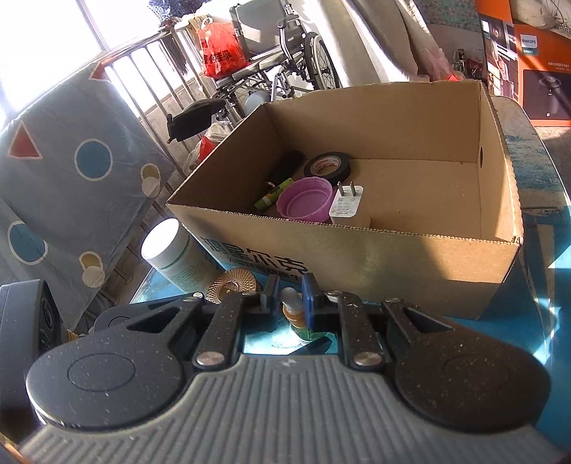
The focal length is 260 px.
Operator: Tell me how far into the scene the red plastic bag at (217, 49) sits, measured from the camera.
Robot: 120.1 cm
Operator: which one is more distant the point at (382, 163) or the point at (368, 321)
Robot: the point at (382, 163)
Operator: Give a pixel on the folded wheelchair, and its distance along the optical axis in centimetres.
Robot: (282, 67), 114.8 cm
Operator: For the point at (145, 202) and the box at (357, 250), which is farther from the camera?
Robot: the point at (145, 202)
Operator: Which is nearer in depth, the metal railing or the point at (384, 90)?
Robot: the point at (384, 90)
